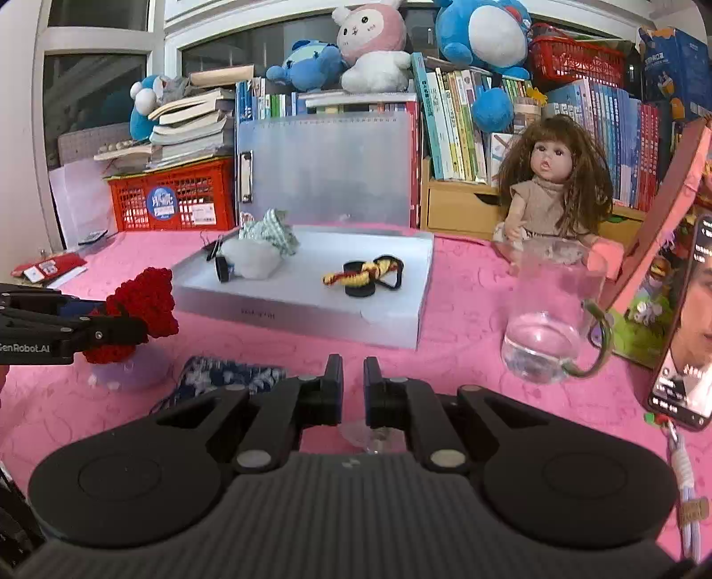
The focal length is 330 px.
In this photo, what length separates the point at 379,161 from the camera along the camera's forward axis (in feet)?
1.751

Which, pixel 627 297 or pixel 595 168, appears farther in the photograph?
pixel 595 168

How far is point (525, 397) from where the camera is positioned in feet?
0.709

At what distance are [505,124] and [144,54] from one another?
0.973 metres

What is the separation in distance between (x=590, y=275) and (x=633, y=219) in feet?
1.512

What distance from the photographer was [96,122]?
0.581 metres

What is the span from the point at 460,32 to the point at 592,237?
41.5cm

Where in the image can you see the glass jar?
(547, 320)

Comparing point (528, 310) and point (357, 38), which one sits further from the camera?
point (357, 38)

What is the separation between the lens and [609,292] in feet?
0.819

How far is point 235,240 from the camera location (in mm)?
421

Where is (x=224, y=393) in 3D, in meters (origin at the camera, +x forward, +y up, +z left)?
(0.083, -0.030, 0.035)

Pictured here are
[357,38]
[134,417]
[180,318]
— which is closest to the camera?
[134,417]

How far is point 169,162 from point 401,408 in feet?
2.256

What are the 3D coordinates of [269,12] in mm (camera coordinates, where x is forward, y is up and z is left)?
(614, 691, 212)

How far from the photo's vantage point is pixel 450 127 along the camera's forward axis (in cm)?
54.5

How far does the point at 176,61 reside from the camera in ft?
2.339

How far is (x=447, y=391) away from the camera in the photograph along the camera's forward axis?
0.229 m
